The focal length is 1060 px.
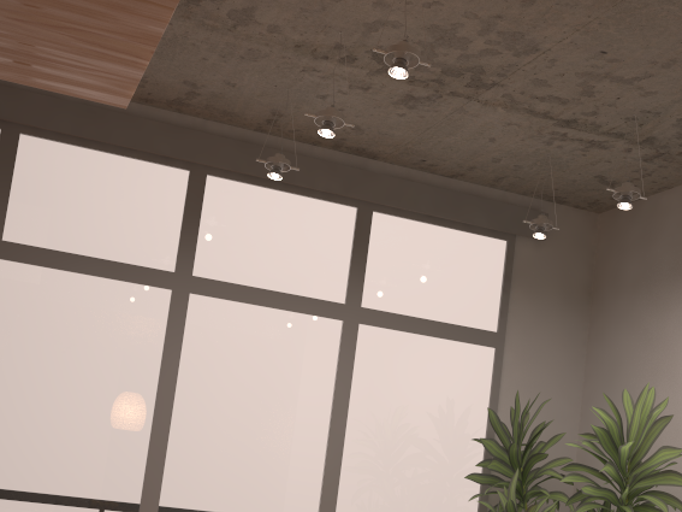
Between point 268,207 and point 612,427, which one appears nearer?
point 612,427

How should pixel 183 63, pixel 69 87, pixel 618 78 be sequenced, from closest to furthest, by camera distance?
pixel 69 87
pixel 618 78
pixel 183 63

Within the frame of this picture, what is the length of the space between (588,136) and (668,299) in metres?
1.15

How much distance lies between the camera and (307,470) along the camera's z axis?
6.06 m

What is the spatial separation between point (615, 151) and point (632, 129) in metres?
0.35

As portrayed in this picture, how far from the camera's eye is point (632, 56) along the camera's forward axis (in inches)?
181

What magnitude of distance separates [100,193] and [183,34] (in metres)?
1.26

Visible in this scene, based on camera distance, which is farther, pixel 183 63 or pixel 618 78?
pixel 183 63

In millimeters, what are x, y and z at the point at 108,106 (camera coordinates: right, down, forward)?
(-1281, -818, 6026)

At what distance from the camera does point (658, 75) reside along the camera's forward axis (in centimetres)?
475

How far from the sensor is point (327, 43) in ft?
16.2

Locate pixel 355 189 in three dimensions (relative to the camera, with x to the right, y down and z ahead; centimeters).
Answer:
(9, -39, 639)

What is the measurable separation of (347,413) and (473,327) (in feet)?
3.26

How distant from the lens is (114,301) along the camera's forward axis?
230 inches

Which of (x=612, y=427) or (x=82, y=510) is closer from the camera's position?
(x=612, y=427)

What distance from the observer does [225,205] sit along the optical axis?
6149 millimetres

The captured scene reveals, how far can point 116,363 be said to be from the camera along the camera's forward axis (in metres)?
5.80

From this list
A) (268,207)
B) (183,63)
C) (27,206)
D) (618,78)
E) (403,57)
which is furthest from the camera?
(268,207)

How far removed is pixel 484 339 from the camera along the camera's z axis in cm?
655

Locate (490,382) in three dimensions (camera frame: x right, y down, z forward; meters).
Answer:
(0.93, 0.78, 6.53)

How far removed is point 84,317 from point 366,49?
2.14 metres

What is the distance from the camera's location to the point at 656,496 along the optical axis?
190 inches

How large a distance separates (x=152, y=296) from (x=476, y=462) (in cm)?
220
